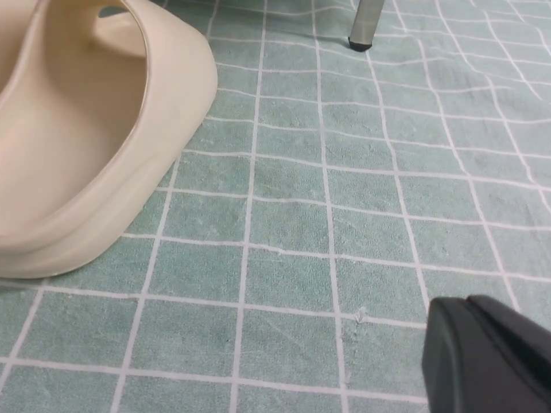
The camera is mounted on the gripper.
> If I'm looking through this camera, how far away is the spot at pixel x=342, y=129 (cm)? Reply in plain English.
Its depth is about 37.8 centimetres.
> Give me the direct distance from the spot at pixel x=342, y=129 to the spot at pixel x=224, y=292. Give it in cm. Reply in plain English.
About 16.9 centimetres apart.
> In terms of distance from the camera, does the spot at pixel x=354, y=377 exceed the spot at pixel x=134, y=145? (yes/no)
no
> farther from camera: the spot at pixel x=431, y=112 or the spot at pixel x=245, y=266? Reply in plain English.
I'd go with the spot at pixel x=431, y=112.
